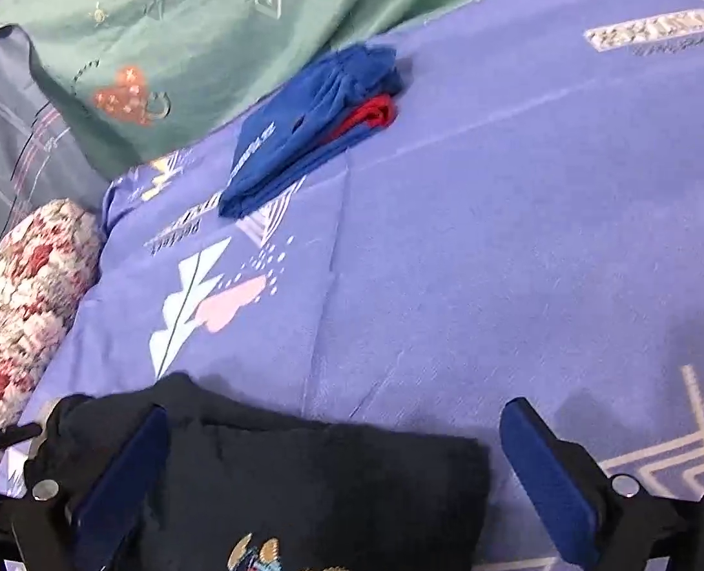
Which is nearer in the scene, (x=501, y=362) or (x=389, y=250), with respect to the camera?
(x=501, y=362)

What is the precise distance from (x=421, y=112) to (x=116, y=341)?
0.453m

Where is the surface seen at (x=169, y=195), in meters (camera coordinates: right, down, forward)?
(-0.301, -0.150, 0.600)

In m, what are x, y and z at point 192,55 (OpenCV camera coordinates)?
(-0.260, -0.382, 0.541)

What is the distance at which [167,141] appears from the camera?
2.290 feet

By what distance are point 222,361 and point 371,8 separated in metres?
0.509

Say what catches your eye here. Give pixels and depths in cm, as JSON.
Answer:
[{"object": "bed", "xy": [538, 258], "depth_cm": 20.3}]

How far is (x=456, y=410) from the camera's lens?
17.5cm

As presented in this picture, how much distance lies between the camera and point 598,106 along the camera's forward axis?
9.65 inches

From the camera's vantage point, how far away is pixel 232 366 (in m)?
0.291

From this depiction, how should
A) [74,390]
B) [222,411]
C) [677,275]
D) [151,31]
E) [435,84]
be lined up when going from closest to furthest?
1. [677,275]
2. [222,411]
3. [435,84]
4. [74,390]
5. [151,31]

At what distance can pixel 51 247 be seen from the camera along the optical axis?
0.618 meters

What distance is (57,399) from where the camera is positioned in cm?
45.7

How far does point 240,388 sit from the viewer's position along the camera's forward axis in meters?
0.270

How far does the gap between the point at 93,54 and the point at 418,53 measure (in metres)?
0.579

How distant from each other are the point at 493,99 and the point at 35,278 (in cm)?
79.7

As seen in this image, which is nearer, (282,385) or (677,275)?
(677,275)

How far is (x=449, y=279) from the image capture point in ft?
0.754
